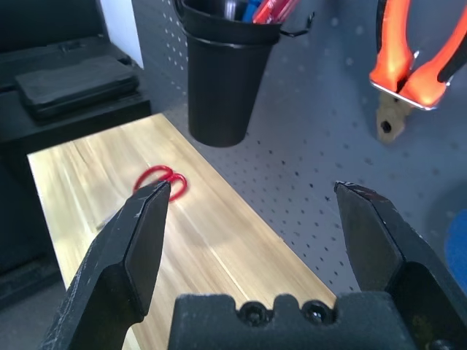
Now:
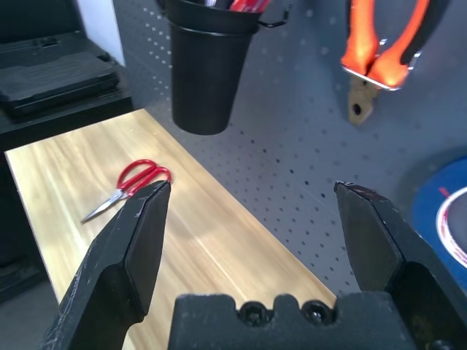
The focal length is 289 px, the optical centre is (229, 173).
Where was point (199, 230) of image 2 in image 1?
[214, 240]
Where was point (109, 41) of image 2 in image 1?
[130, 44]
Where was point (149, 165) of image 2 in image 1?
[165, 172]
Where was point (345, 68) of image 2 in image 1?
[374, 83]
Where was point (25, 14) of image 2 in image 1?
[51, 19]
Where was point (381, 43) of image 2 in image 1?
[415, 56]
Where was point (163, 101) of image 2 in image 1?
[180, 107]
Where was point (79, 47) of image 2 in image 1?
[101, 50]
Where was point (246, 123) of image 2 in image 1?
[265, 133]
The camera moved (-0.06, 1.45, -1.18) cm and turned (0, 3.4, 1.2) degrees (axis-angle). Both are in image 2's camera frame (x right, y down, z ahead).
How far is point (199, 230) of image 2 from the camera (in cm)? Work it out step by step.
Same point in image 1: (214, 240)
Lens distortion: small
With the camera's turn undone = (214, 240) rotated by (0, -3.4, -1.2) degrees = (198, 241)
Disparity in y = 241 - 230 = 11 px
Pixels from centre = 241 - 173 = 68 px
Depth = (focal length * move down - pixels from centre * move ahead) / disparity = (289 * 1.45 - 68 * (-1.18)) / 11 = (419.05 - (-80.24)) / 11 = 499.29 / 11 = 45.4 cm
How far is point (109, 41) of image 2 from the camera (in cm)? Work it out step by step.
Same point in image 1: (130, 44)
Lens distortion: small
With the camera's turn undone = (130, 44) rotated by (0, -3.4, -1.2) degrees = (108, 43)
Disparity in y = 43 - 41 = 2 px, too small to triangulate
Estimated depth: about 110.3 cm
